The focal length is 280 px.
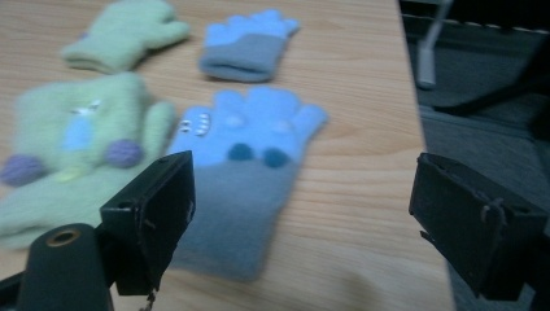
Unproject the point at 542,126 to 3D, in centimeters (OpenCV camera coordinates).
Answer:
(101.8, -10.9, 106.3)

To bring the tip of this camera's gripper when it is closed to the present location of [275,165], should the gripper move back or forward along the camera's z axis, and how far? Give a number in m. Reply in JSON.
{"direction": "forward", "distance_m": 0.032}

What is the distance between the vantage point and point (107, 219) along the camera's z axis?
62 mm

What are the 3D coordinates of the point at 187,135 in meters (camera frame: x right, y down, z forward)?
(-0.051, -0.012, 0.165)

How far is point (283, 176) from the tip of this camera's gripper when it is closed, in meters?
0.030

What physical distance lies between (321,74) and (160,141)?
0.448ft

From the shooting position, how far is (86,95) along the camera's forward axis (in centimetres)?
16.5

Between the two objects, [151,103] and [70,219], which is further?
[151,103]

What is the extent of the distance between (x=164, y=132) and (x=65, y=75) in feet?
0.428

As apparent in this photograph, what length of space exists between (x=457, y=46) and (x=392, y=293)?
1.865 meters

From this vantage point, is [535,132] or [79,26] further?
[535,132]

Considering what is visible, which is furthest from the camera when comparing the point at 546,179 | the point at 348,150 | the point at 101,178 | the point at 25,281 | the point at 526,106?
the point at 526,106

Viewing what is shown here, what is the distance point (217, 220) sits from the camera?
12.1cm

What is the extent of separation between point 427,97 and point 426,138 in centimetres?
23.7

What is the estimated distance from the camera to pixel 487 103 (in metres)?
1.080

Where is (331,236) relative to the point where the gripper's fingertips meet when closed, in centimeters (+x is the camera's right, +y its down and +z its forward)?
(1.8, 3.1, 1.8)

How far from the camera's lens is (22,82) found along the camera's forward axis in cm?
21.7

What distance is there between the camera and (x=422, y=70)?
51.45 inches

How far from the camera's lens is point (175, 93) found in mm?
208

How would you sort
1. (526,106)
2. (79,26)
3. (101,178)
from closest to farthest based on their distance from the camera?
(101,178) < (79,26) < (526,106)

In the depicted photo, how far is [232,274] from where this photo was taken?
0.357 ft

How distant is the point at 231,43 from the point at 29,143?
0.522ft

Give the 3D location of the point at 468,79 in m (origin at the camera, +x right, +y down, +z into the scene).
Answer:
(0.917, -0.357, 1.320)

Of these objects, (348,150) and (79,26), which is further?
(79,26)

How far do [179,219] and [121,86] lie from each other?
0.400 ft

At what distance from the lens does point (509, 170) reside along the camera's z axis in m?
0.974

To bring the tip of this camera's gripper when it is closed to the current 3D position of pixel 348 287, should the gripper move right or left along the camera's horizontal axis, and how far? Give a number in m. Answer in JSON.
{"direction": "right", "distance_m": 0.022}
